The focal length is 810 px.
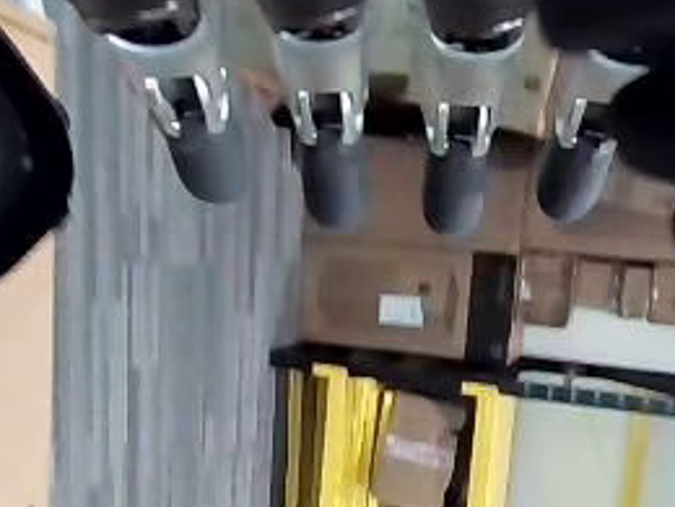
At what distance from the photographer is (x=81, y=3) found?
4.11 inches

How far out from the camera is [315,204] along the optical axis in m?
0.20

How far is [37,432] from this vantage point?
0.51m

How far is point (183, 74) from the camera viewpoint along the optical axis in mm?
137

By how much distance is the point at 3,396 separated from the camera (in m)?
0.49

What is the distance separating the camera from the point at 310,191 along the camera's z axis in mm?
197

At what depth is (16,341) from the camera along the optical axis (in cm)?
49.4
